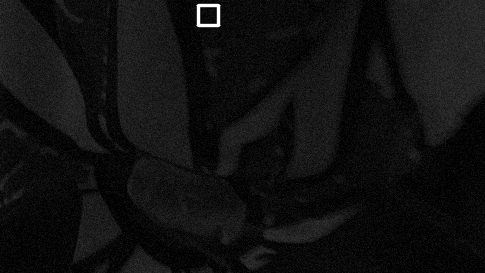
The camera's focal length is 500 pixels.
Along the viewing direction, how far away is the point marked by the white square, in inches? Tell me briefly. Roughly 5.7 inches.
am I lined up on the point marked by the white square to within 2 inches Yes
